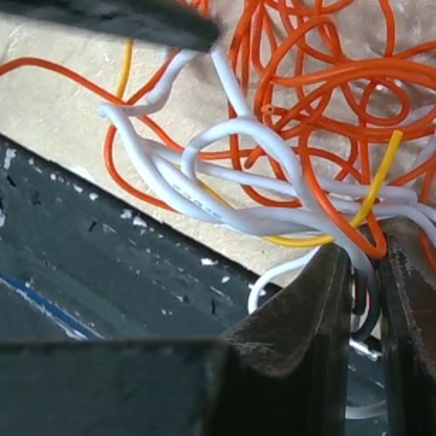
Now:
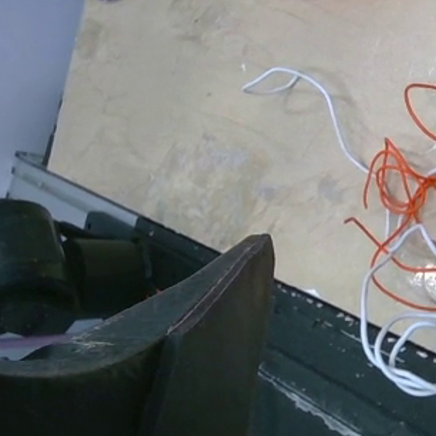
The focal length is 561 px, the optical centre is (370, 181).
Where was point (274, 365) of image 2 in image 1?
[48, 283]
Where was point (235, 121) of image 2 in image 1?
out of view
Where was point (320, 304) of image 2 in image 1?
[94, 194]
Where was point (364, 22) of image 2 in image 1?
out of view
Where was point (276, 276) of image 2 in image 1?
[25, 143]
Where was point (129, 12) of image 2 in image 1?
out of view
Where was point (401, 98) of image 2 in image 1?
out of view
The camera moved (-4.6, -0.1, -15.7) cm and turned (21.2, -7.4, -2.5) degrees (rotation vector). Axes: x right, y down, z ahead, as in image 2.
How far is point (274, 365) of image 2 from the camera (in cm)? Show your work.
In image 1: (48, 283)
Lens distortion: too large to triangulate
Estimated depth ≈ 37.7 cm
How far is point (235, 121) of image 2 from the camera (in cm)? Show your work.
In image 1: out of view, so can't triangulate
Estimated depth ≈ 43.4 cm
